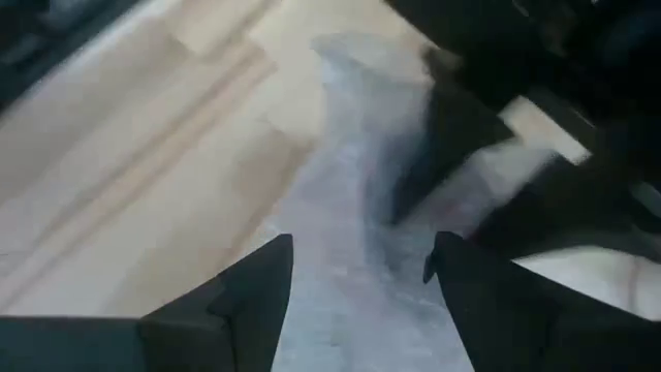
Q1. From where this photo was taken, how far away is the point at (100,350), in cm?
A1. roughly 3.5 centimeters

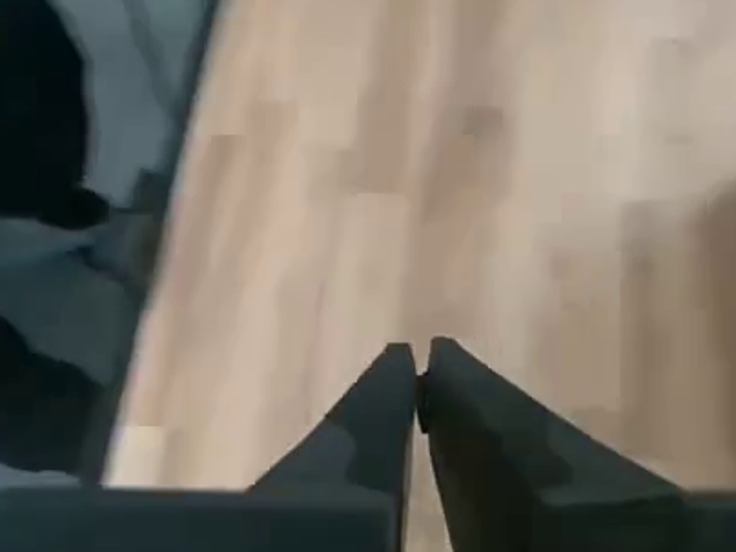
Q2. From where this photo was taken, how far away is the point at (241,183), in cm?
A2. roughly 48.6 centimeters

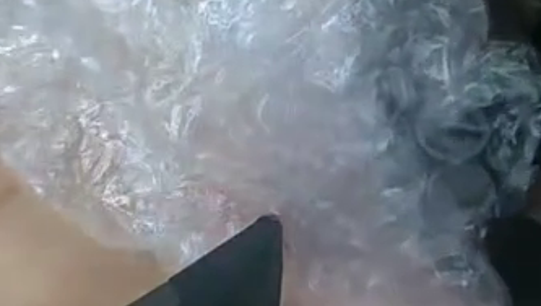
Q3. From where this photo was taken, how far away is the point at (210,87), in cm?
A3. roughly 12.0 centimeters

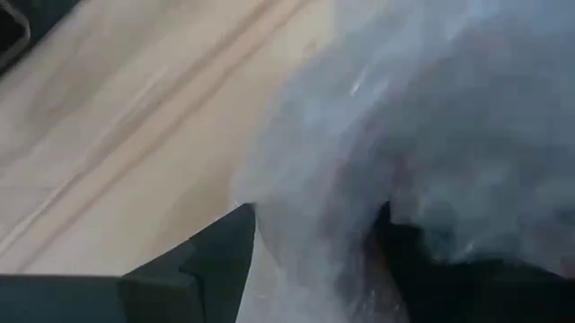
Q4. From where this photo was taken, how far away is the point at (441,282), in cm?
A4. roughly 6.9 centimeters

